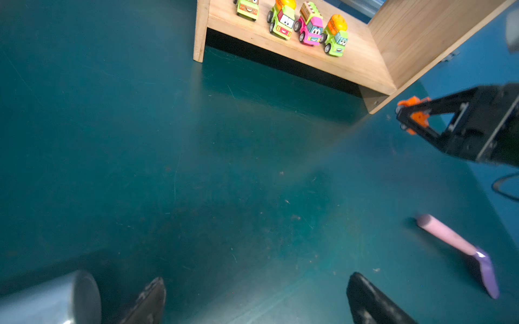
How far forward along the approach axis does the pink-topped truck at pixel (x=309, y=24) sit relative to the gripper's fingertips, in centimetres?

27.2 cm

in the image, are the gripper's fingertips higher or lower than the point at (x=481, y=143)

lower

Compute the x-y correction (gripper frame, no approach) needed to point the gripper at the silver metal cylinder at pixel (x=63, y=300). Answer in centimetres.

11.6 cm left, then 2.4 cm down

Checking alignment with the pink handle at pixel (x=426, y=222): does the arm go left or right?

right

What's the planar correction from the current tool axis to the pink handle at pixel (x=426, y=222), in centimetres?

30.2 cm right, then 11.8 cm down

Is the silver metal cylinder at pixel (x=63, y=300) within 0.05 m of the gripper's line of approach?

no

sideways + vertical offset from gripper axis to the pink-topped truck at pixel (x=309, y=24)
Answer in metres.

0.083 m right, then 0.158 m up

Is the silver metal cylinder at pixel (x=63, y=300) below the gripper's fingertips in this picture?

yes

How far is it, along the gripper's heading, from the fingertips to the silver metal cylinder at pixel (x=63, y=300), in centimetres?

0.7 cm

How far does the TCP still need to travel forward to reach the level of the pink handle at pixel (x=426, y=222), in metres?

0.187 m

